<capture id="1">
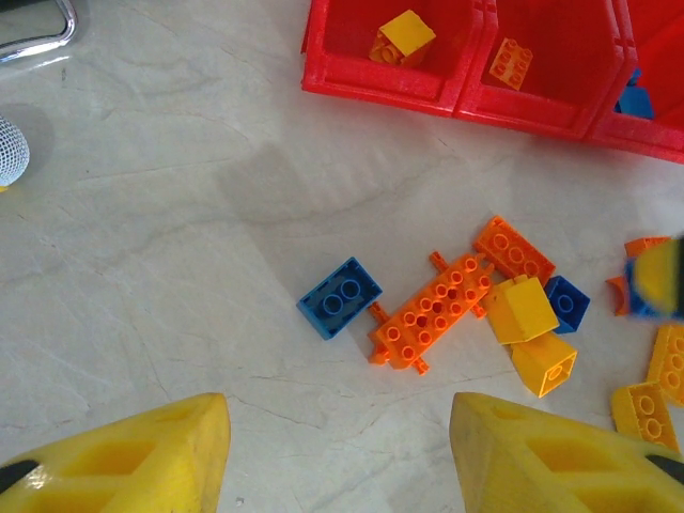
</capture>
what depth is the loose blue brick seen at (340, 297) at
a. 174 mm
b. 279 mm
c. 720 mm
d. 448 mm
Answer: b
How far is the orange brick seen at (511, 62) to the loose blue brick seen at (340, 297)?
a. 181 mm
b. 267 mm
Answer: b
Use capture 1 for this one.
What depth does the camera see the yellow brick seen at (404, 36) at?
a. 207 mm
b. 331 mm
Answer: b
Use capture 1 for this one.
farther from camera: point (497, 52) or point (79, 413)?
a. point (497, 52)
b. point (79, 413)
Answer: a
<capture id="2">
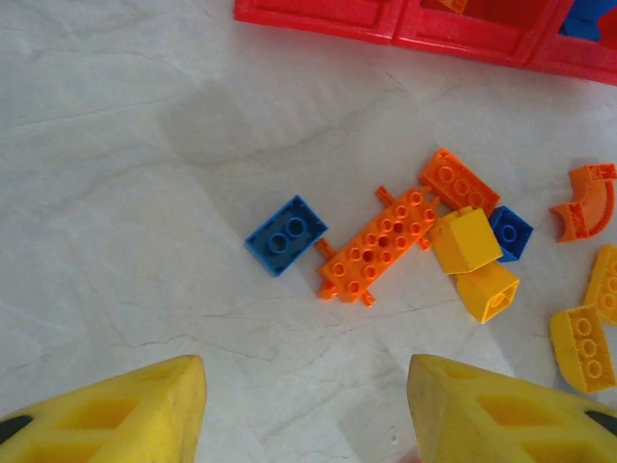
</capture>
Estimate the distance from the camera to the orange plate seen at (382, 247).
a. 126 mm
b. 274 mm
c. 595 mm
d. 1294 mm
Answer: b
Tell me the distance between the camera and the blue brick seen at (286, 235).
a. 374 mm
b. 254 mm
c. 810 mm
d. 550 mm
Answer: b
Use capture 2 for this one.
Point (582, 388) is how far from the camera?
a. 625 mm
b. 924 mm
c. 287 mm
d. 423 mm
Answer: c
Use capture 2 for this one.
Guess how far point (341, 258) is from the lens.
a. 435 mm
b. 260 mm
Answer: b
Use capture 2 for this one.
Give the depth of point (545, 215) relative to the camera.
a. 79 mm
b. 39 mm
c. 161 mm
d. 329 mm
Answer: d
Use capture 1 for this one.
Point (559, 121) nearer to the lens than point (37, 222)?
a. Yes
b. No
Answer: b
